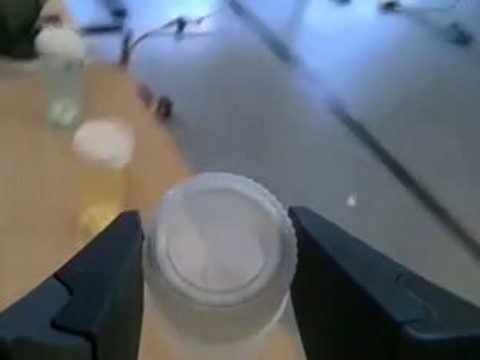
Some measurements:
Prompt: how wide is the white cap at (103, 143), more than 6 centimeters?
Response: no

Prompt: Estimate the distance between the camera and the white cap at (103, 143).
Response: 22.8 centimeters

